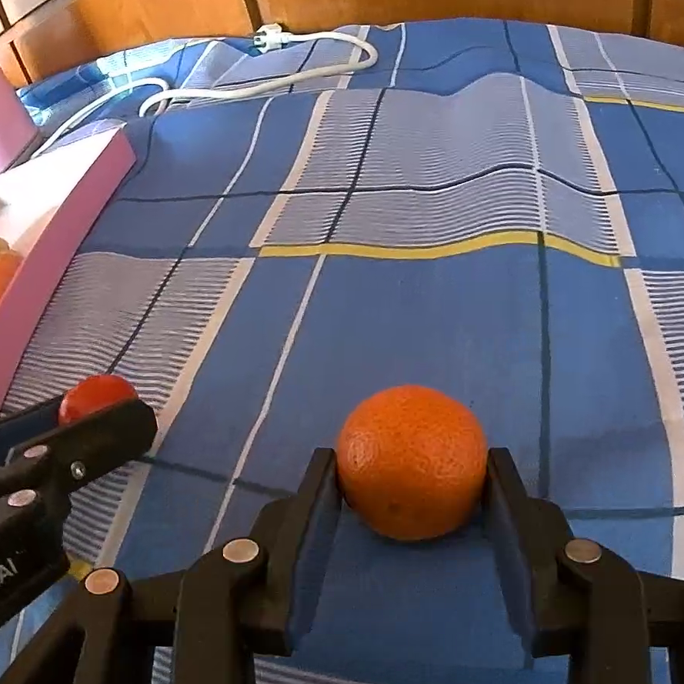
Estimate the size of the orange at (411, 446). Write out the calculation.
Actual size ≈ 3.8 cm
Edge pixels: (411, 385), (411, 540)
Size in the image = 540 - 385 = 155 px
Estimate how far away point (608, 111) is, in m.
0.26
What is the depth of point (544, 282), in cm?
17.7
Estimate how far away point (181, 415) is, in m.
0.16
